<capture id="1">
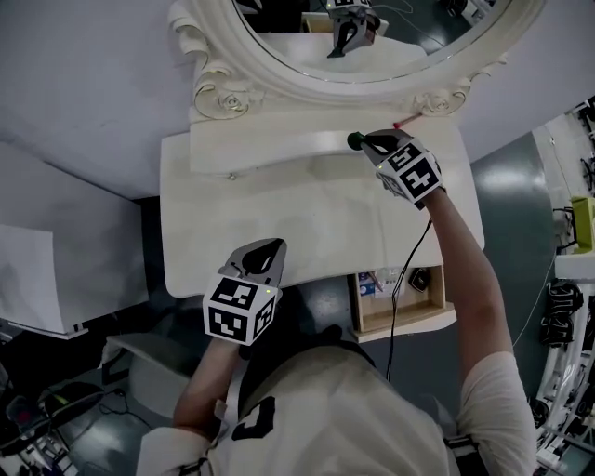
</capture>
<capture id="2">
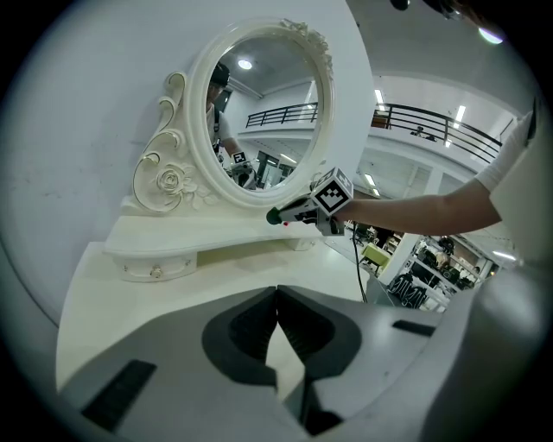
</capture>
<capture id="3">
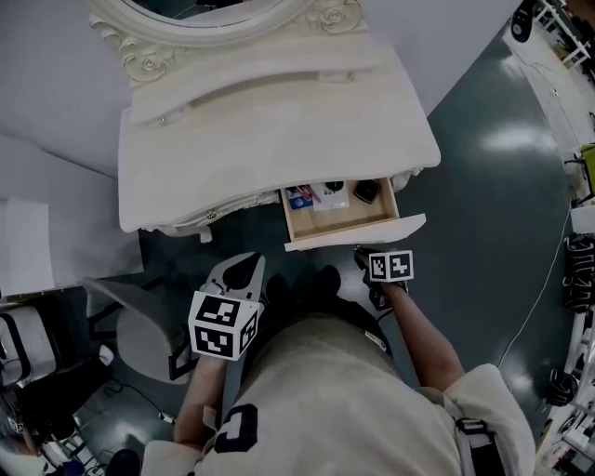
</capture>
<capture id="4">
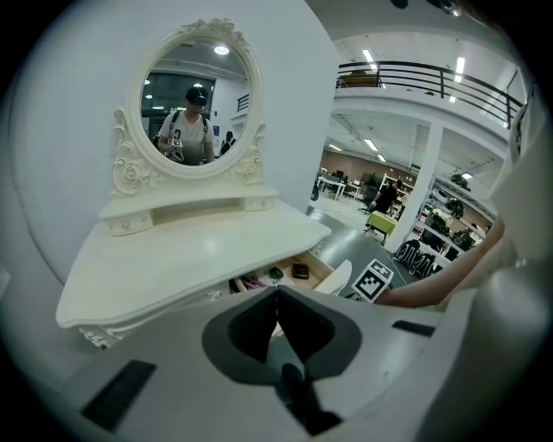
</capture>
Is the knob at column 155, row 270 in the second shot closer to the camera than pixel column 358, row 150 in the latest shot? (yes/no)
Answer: yes
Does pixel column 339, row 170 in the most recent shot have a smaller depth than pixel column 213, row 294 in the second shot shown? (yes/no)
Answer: no
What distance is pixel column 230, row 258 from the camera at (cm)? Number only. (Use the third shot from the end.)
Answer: 37.0
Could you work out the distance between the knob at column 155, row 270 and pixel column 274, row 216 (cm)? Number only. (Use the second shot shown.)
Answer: 30.5
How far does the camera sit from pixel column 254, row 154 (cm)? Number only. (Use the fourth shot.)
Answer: 60.5
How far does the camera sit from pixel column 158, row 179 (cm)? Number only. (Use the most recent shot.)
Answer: 39.5
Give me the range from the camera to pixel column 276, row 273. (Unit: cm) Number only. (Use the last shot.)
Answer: 47.9
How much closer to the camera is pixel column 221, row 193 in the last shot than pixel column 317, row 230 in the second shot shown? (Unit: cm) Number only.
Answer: 11.7
